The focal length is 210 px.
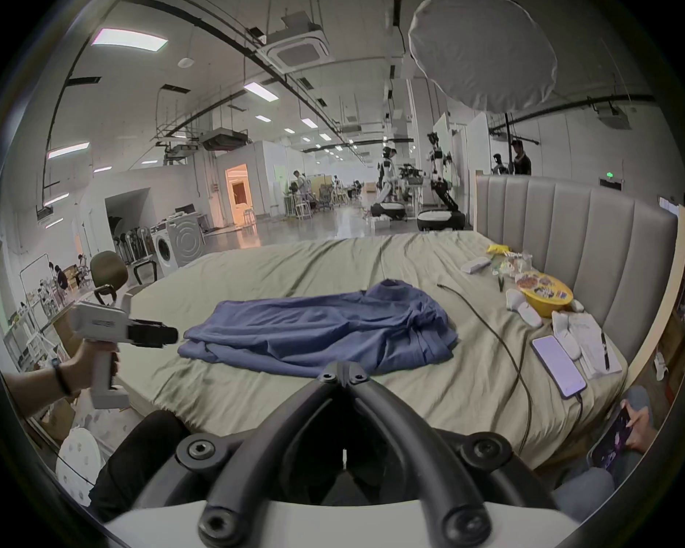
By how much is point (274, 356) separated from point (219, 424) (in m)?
0.180

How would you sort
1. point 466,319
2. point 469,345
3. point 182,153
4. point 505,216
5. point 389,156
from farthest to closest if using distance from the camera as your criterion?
point 182,153 > point 389,156 > point 505,216 > point 466,319 > point 469,345

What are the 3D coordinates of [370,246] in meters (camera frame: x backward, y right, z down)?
(-1.012, 0.139, -0.138)

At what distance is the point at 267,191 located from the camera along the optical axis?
6.497m

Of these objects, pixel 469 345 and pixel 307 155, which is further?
pixel 307 155

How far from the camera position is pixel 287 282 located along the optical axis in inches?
28.51

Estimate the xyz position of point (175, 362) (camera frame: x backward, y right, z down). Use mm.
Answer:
(-369, -408, 216)

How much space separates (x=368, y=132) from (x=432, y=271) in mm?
7636

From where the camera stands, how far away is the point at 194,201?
20.296 ft

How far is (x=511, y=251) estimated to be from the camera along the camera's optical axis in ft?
2.315

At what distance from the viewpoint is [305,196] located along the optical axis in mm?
6083

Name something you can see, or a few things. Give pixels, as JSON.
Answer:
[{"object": "bowl", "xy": [544, 293]}, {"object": "headboard", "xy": [583, 236]}, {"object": "cable", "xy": [502, 342]}]

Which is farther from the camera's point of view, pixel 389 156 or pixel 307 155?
pixel 307 155

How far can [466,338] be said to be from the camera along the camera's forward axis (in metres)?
0.371

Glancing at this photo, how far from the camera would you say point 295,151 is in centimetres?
665.9

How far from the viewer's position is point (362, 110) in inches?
235.08

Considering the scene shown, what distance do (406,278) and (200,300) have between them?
2.476 feet

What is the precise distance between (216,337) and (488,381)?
0.595m
